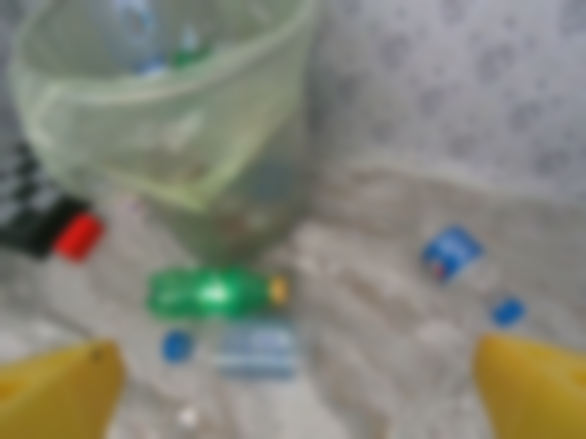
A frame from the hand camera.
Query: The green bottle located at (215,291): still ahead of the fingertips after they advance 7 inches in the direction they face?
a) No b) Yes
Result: b
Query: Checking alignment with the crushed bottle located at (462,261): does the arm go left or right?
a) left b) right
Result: b
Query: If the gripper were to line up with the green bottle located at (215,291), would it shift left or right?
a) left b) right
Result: a
